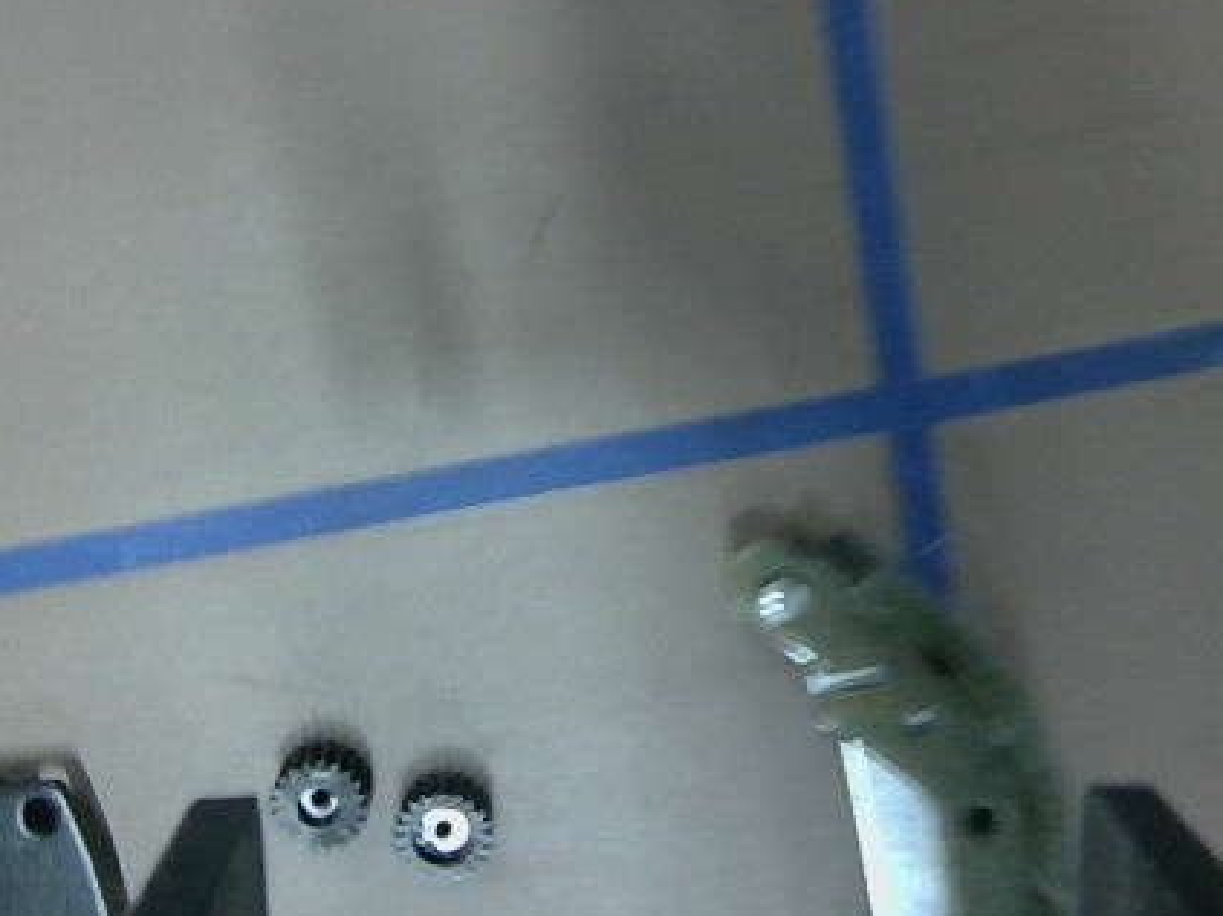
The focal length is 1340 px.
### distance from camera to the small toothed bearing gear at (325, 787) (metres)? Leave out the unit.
0.285

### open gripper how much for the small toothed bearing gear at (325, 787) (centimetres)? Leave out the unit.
2.0

